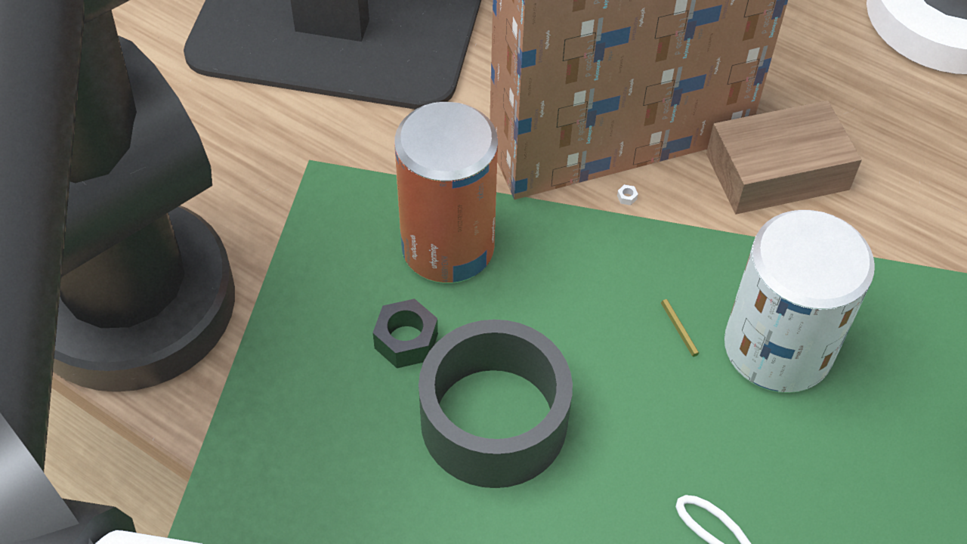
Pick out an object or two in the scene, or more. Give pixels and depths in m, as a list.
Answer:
- can (446, 190): 0.797 m

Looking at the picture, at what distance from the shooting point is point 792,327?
0.773 m

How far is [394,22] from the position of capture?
3.348 feet

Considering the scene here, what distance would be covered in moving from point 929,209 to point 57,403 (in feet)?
4.066

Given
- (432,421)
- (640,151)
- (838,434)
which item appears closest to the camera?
(432,421)

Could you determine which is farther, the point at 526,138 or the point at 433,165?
the point at 526,138

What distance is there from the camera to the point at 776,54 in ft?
3.344

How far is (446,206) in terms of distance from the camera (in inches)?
31.90

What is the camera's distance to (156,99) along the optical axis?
71.6 cm

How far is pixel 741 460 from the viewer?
811 mm

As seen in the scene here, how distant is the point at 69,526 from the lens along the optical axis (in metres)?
0.446

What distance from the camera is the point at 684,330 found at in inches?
33.91

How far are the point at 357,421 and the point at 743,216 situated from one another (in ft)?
1.056

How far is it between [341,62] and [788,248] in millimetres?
401

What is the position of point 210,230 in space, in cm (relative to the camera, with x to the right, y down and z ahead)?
(-18.8, -2.9, 86.9)

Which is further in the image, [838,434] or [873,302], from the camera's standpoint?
[873,302]

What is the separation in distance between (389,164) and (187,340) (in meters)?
0.217

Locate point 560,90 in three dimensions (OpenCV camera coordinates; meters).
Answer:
(0.052, -0.122, 0.847)
